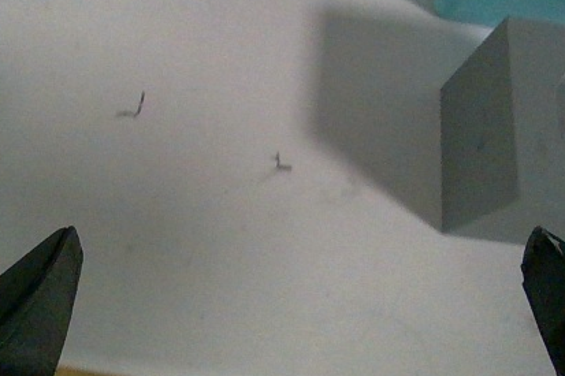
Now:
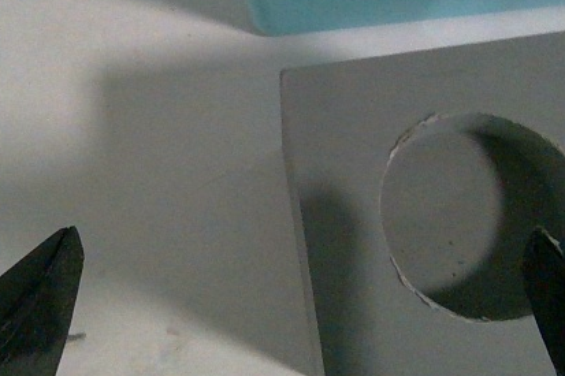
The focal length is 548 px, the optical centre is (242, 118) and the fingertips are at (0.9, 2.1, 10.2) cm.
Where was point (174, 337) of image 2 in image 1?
[351, 184]
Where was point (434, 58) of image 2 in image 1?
out of view
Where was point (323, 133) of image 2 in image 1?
[526, 56]
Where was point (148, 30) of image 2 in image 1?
out of view
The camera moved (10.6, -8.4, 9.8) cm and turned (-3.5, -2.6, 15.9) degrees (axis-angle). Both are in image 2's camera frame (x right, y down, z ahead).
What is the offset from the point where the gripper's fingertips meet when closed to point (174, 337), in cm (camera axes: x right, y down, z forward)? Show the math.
Match in image 1: (351, 184)
Lens distortion: small
Without the rotation = (351, 184) rotated by (3.5, 2.6, -15.9) degrees = (386, 115)
Disparity in y = 115 - 337 = -222 px
Pixels from centre = 115 - 118 = -3 px
Depth = (focal length * move down - pixels from centre * move ahead) / disparity = (548 * (-8.4) - (-3) * 9.8) / (-222) = (-4603.2 - (-29.4)) / (-222) = -4573.8 / (-222) = 20.6 cm
Right of the camera = (x - centre x) * depth / focal length = (174 - 242) * 20.6 / 548 = -2.6 cm
Down from the camera = (y - centre y) * depth / focal length = (337 - 118) * 20.6 / 548 = 8.2 cm
From the fingertips = (right, down, depth) - fingertips = (-2.6, 8.2, 20.6) - (0.9, 2.1, 10.2) = (-3.5, 6.1, 10.4) cm
Between the fingers? no
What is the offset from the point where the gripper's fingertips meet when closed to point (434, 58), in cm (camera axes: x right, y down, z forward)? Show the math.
Match in image 1: out of view, so can't triangulate
Depth by eye ≈ 14.4 cm
Right of the camera = (x - centre x) * depth / focal length = (434 - 242) * 14.4 / 548 = 5.0 cm
Down from the camera = (y - centre y) * depth / focal length = (58 - 118) * 14.4 / 548 = -1.6 cm
From the fingertips = (right, down, depth) - fingertips = (5.0, -1.6, 14.4) - (0.9, 2.1, 10.2) = (4.1, -3.7, 4.2) cm
Between the fingers? no
